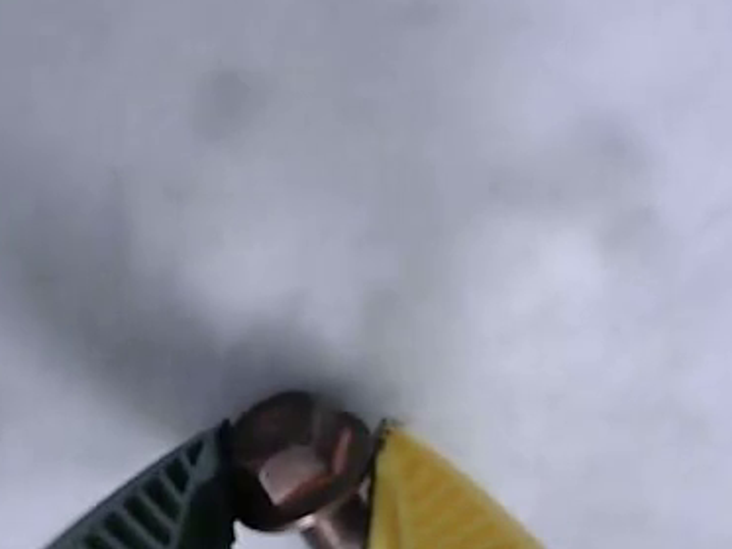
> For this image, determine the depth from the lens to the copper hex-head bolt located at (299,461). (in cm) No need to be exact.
About 11 cm
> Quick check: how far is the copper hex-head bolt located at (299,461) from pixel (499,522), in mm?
About 26 mm
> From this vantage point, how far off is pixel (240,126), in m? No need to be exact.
About 0.11 m
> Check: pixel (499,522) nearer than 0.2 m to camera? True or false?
True
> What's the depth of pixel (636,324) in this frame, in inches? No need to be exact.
About 5 in
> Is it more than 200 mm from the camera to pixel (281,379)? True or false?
False
